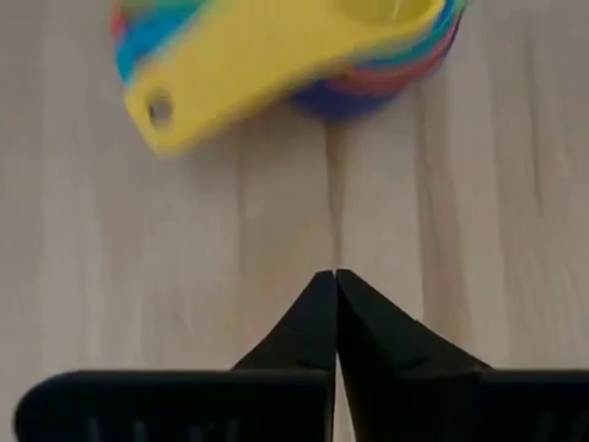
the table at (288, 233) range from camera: 20.8 cm.
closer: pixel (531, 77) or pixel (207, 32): Pixel (207, 32).
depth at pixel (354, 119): 22.2 cm.
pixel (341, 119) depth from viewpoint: 22.1 cm.
